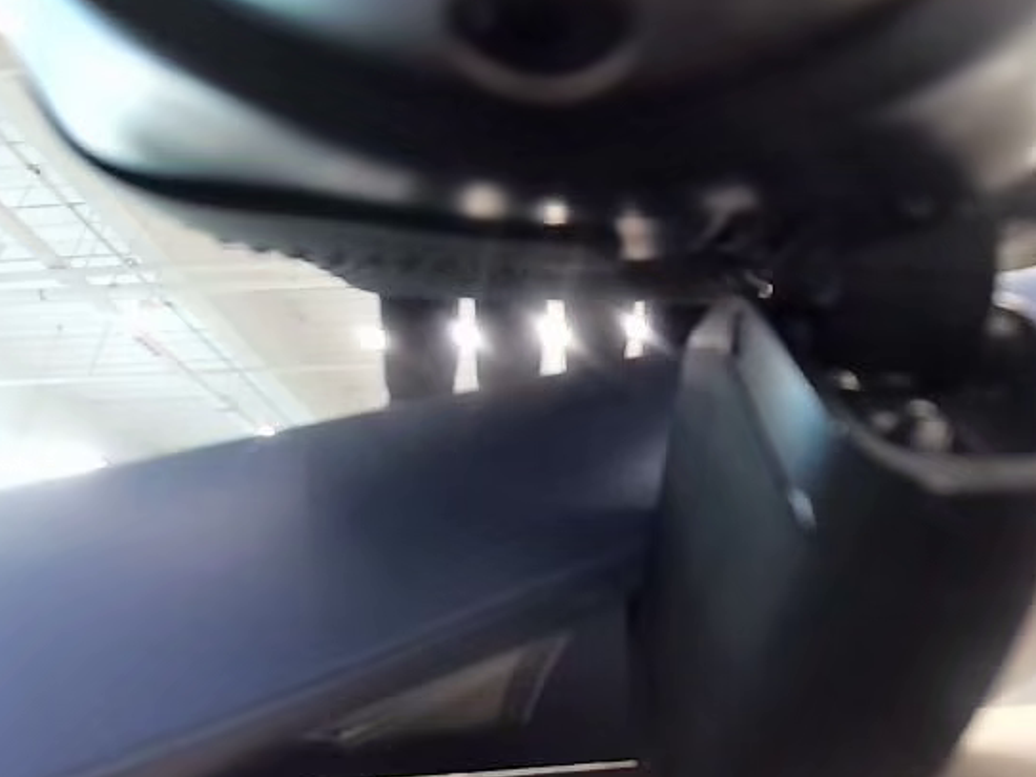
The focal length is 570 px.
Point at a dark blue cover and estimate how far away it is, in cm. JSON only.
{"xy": [279, 573], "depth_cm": 6.6}
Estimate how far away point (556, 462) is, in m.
0.076
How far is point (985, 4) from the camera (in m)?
0.040
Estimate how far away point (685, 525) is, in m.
0.061
